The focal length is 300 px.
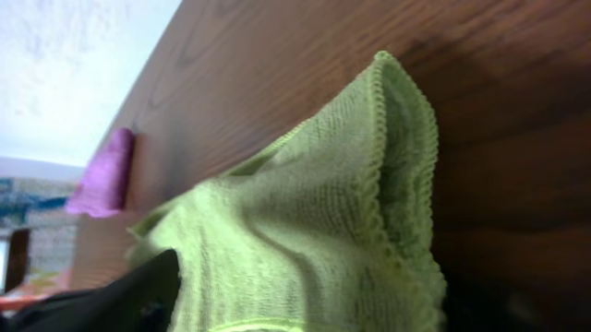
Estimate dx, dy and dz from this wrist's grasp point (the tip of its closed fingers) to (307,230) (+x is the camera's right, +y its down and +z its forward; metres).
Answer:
(0.005, -0.013, 0.006)

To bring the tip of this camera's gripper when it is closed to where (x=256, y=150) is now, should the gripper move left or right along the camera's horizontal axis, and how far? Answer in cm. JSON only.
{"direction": "left", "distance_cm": 2.2}

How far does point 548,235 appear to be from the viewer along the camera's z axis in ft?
0.24

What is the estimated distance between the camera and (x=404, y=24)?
0.380ft

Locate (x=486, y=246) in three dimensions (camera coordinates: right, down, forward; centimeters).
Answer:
(5.4, 2.3, 8.3)

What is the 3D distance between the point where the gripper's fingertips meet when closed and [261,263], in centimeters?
3.4

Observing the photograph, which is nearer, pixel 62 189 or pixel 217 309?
pixel 217 309

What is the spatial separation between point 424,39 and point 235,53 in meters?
0.15

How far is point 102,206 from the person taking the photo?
418mm

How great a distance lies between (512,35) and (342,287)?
9.0 cm

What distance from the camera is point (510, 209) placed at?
80mm

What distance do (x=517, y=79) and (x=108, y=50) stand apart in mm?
570

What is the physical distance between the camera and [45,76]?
54.4 centimetres

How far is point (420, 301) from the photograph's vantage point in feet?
0.24

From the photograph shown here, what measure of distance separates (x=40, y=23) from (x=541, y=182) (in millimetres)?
606

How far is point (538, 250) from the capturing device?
2.92 inches

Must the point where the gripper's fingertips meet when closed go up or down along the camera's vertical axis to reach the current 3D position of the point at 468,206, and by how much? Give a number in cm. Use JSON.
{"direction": "up", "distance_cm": 2.3}

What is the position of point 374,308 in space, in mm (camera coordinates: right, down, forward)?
(23, 40, 83)

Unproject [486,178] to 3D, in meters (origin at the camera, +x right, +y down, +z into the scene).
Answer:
(0.056, 0.004, 0.086)

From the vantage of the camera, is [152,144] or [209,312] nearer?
[209,312]

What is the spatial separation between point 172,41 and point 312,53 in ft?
0.96

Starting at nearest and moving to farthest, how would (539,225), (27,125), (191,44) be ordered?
1. (539,225)
2. (191,44)
3. (27,125)

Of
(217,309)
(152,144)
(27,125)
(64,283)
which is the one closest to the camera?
(217,309)

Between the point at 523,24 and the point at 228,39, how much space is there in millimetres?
207

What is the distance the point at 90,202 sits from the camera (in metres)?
0.44

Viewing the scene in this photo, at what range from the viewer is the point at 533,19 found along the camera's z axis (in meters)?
0.08

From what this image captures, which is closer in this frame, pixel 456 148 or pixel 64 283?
pixel 456 148
